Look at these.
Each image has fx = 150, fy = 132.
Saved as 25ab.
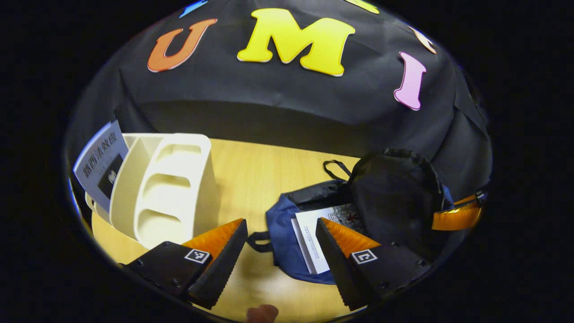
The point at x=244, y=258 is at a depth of 22.6 centimeters.
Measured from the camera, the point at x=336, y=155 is 59.8 centimeters away.
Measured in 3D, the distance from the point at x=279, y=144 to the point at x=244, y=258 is 45.1 centimeters.
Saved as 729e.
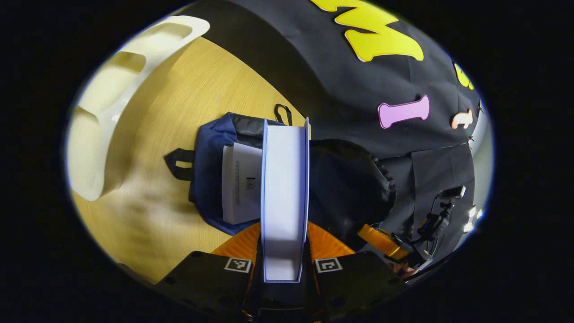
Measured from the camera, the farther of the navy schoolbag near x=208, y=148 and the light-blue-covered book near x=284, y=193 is the navy schoolbag.
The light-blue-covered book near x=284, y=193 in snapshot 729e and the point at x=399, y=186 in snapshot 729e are 92.3 centimeters apart.
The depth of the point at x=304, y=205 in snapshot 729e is 11.6 centimeters.
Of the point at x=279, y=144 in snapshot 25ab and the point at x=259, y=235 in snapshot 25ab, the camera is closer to the point at x=259, y=235 in snapshot 25ab.
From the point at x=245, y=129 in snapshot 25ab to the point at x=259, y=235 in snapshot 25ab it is 39.2 centimeters.
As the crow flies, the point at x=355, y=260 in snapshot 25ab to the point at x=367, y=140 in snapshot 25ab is 59.9 centimeters.
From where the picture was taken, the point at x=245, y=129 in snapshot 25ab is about 48.6 centimeters away.
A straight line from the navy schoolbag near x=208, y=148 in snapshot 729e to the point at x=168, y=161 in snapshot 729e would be 8.5 centimeters long.
